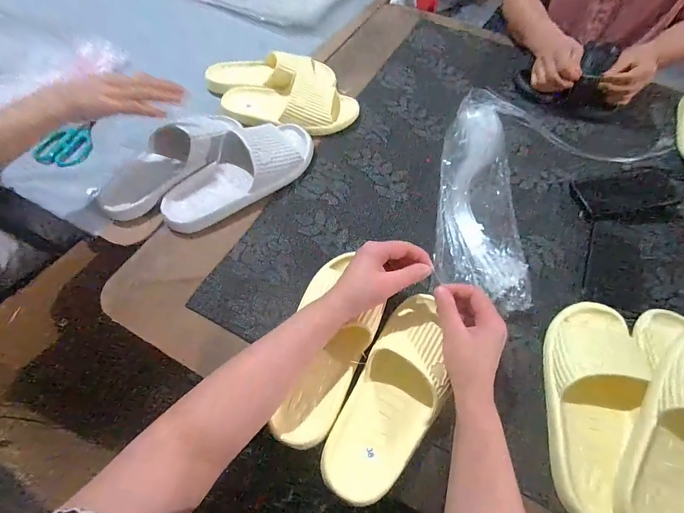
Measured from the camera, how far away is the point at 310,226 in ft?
1.832

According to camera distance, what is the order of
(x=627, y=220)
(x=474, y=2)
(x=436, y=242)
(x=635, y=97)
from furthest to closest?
1. (x=474, y=2)
2. (x=635, y=97)
3. (x=627, y=220)
4. (x=436, y=242)

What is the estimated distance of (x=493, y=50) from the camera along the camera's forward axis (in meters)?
0.834

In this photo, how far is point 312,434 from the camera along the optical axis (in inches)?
15.95

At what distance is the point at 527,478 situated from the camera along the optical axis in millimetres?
410

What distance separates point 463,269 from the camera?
521 millimetres

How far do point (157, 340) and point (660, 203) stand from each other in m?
0.822

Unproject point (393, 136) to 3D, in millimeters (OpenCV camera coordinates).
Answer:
(98, -227, 683)

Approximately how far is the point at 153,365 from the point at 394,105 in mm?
674

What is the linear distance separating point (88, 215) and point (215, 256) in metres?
0.214

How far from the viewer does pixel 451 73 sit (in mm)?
782

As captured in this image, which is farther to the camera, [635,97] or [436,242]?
[635,97]

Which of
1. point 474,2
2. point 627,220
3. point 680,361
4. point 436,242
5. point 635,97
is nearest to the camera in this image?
point 680,361

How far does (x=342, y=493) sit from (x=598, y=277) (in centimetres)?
47.9

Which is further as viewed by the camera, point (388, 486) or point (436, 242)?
point (436, 242)

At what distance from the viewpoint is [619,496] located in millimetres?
359

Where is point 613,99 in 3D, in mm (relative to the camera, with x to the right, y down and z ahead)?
(525, -303, 698)

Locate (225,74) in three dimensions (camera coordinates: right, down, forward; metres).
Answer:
(-0.225, -0.350, 0.695)

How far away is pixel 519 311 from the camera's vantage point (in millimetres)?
497

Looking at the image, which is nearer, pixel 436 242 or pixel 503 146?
pixel 436 242

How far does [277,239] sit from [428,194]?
260mm

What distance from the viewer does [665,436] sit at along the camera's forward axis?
366 mm

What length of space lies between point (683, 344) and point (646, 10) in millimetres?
825
